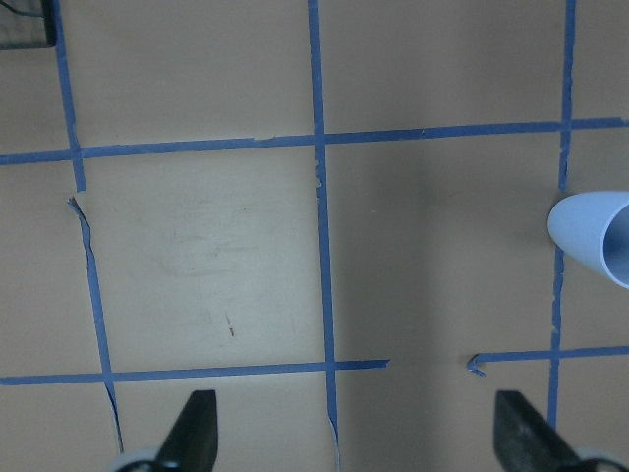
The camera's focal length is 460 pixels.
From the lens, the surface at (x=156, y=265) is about 466 mm away.
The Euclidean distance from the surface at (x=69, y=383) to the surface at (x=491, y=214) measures 479 mm.
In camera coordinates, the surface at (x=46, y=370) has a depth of 487 mm.
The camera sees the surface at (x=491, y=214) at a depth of 457 mm.
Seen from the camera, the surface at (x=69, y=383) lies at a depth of 490 mm.
